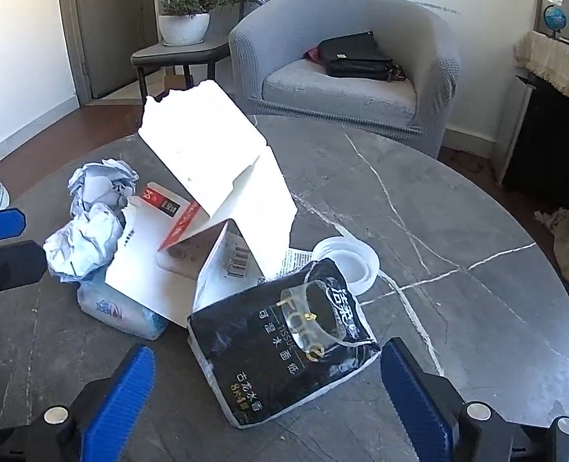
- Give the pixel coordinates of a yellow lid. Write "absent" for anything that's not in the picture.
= absent
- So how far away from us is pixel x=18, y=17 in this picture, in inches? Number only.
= 50.1
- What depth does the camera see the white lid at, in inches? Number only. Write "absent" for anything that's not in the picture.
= 8.0
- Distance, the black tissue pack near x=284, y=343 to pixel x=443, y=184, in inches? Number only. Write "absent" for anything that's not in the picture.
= 9.0
